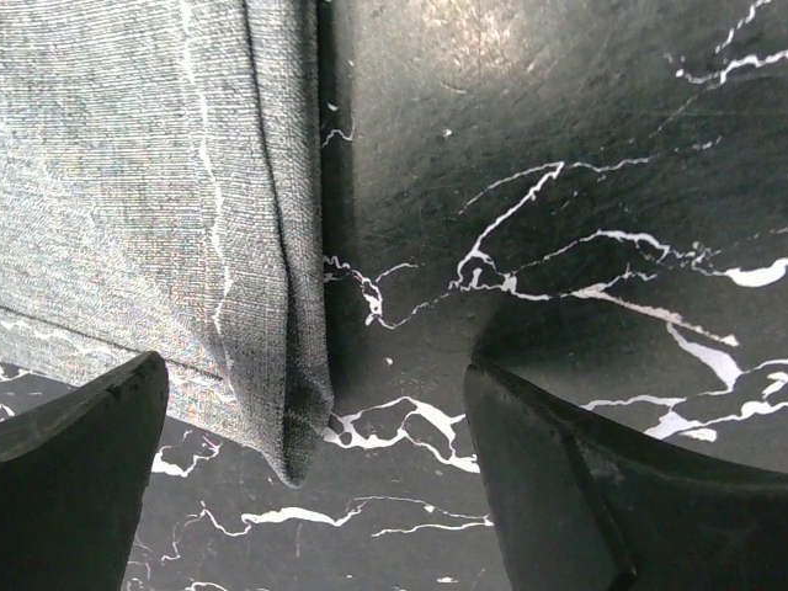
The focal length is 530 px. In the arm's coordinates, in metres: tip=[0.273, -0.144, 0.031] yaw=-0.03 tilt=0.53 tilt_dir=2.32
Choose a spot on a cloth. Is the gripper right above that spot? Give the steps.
Cloth: at (65, 142)
Going straight down, the gripper lands at: (324, 349)
Gap right in the picture ~ -0.097 m
Gap up in the picture ~ 0.049 m
Picture right, in the arm's axes = (cos(yaw), sin(yaw)) = (cos(-0.03), sin(-0.03)) = (1.000, -0.030)
Picture up, in the arm's axes = (-sin(yaw), cos(yaw)) = (0.030, 1.000)
Move = gap right * picture right + gap up * picture up = -0.097 * (1.000, -0.030) + 0.049 * (0.030, 1.000) = (-0.096, 0.052) m
New position = tip + move = (0.273, -0.144) + (-0.096, 0.052) = (0.177, -0.092) m
Distance to move = sqrt((-0.096)**2 + 0.052**2) = 0.109 m
Lined up (within 0.02 m)? 0.109 >= 0.02, so no
